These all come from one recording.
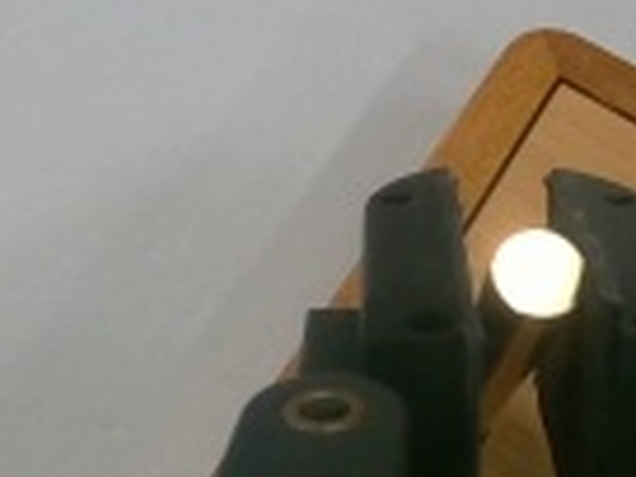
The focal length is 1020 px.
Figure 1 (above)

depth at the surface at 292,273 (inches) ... 5.5
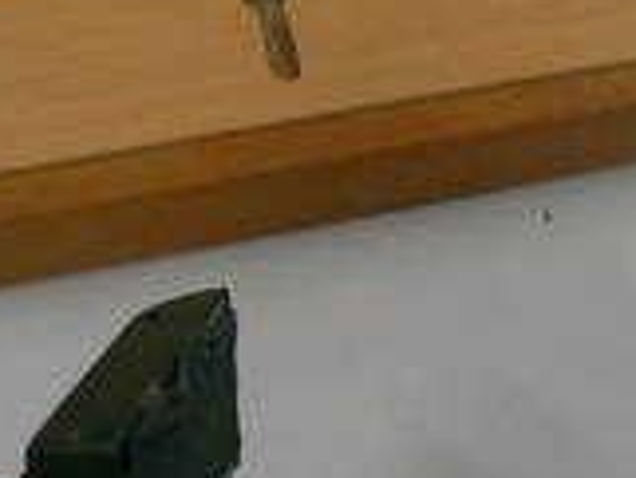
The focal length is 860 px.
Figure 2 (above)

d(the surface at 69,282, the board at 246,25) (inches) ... 2.3
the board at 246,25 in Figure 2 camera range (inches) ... 6.7
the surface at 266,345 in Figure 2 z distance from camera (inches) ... 6.1
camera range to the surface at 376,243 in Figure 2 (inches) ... 6.6
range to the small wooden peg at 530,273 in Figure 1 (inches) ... 3.5
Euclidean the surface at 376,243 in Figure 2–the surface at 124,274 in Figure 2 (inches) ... 1.9
